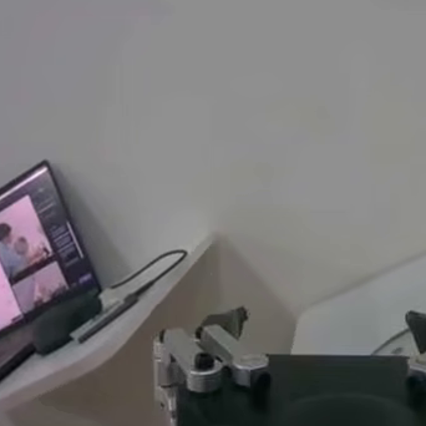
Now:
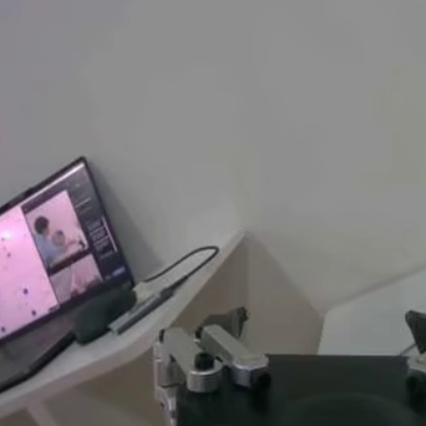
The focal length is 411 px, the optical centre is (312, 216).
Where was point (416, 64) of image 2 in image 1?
[384, 64]
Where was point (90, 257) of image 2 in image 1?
[54, 264]
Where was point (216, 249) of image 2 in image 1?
[184, 253]
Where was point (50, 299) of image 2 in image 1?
[13, 309]
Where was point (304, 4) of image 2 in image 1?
[271, 3]
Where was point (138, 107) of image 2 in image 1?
[103, 109]
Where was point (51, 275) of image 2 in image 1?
[13, 285]
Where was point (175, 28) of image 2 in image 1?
[139, 27]
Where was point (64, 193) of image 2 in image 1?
[26, 198]
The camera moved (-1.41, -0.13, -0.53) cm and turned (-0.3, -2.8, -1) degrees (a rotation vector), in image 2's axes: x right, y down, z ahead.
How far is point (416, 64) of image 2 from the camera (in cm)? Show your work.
Match in image 1: (384, 64)
Lens distortion: small
With the camera's turn undone = (384, 64) rotated by (0.3, 2.8, 1) degrees = (408, 61)
Shift in x = 408 − 416 = -8 px, too small to triangulate
Depth by eye ≈ 60.3 cm
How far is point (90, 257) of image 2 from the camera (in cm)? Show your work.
Match in image 1: (54, 264)
Lens distortion: small
With the camera's turn undone = (54, 264) rotated by (0.3, 2.8, 1) degrees = (81, 256)
Shift in x = 81 − 90 = -9 px, too small to triangulate
Depth by eye ≈ 72.9 cm
